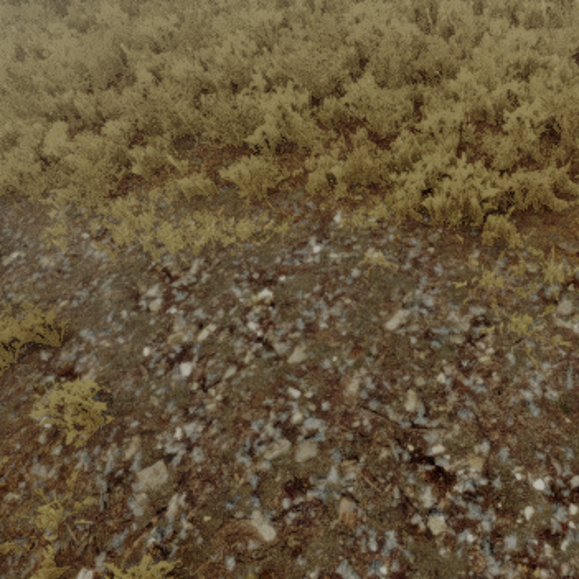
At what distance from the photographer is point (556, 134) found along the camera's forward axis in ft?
18.9

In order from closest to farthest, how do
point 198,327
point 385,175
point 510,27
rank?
point 198,327 < point 385,175 < point 510,27

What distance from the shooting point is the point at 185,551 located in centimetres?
434

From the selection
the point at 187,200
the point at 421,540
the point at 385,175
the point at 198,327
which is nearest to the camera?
the point at 421,540

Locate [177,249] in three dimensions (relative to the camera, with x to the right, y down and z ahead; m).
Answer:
(-1.24, -0.46, 6.18)

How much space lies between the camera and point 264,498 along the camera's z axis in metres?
4.39

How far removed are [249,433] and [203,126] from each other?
13.9 ft

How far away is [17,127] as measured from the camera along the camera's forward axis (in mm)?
7935

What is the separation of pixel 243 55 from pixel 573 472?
7016mm

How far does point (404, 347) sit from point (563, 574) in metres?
2.08

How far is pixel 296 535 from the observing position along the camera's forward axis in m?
4.17

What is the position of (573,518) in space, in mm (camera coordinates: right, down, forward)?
(2064, 1658, 3690)

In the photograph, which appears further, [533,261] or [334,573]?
[533,261]

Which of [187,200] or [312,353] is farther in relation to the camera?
[187,200]

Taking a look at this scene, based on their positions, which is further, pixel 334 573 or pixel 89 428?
pixel 89 428

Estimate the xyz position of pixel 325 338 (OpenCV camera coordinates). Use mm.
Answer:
(370, 463, 5064)

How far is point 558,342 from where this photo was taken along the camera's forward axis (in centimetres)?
442

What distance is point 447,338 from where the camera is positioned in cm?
472

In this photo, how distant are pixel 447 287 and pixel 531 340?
93 centimetres

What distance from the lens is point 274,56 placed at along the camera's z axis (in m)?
7.44

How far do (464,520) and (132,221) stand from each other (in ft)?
16.0

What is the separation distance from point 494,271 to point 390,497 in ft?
7.36

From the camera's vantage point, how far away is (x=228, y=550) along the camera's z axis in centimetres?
425
